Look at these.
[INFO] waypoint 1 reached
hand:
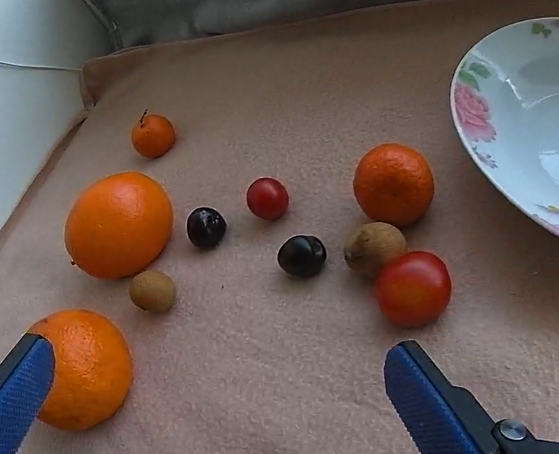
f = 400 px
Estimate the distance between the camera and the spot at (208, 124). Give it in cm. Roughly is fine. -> Close to 32cm.
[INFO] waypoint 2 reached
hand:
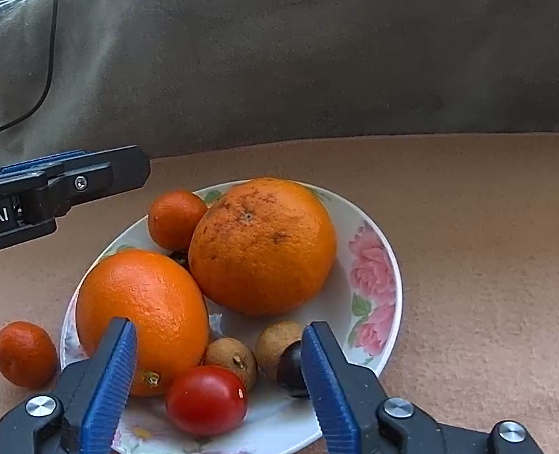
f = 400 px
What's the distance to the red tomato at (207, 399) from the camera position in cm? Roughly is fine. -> Roughly 14cm from the viewpoint.
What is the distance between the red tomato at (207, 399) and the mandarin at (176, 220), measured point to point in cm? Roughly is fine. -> roughly 11cm
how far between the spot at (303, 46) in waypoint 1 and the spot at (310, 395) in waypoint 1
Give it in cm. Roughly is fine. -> roughly 28cm
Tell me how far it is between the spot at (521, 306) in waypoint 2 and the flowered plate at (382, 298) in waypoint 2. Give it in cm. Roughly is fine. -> Roughly 8cm in a straight line.
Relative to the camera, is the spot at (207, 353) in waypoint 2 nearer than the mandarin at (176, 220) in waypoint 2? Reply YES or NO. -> YES
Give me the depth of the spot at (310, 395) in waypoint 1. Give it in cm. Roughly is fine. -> Maybe 17cm.
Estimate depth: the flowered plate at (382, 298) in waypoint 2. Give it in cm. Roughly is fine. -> Somewhere near 18cm.
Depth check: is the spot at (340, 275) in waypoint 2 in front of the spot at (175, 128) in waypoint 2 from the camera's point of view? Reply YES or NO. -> YES
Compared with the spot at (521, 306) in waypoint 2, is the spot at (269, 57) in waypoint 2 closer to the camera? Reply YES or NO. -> NO
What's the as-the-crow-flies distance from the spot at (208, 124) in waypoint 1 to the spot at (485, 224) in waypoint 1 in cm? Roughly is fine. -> The distance is about 23cm.
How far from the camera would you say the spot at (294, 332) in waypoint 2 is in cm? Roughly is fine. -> I'd say 18cm.
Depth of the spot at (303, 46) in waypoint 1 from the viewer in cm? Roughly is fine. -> About 33cm from the camera.
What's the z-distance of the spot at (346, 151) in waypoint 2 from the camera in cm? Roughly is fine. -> 29cm.
